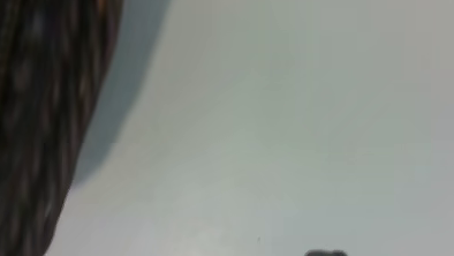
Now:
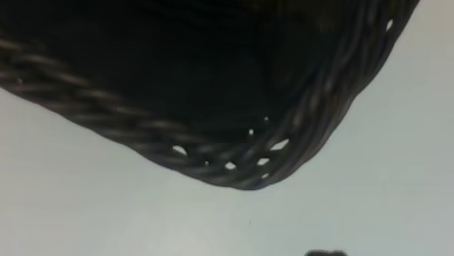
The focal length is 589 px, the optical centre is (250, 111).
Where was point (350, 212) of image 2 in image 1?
[354, 222]
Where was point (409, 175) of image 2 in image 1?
[412, 185]
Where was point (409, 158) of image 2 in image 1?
[412, 168]
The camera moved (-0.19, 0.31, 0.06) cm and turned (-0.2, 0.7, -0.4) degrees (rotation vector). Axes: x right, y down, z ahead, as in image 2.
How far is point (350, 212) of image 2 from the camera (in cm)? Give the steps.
Same point in image 1: (354, 222)
Lens distortion: small
With the camera's turn undone = (354, 222) rotated by (0.2, -0.7, 0.4) degrees = (346, 220)
Parallax in y = 220 - 212 = 8 px, too small to triangulate
Depth: about 22.8 cm
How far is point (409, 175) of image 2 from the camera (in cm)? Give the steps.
Same point in image 1: (412, 185)
Lens distortion: small
With the camera's turn undone = (412, 185) rotated by (0.2, -0.7, 0.4) degrees = (404, 184)
Parallax in y = 184 - 175 = 9 px, too small to triangulate
Depth: about 22.6 cm
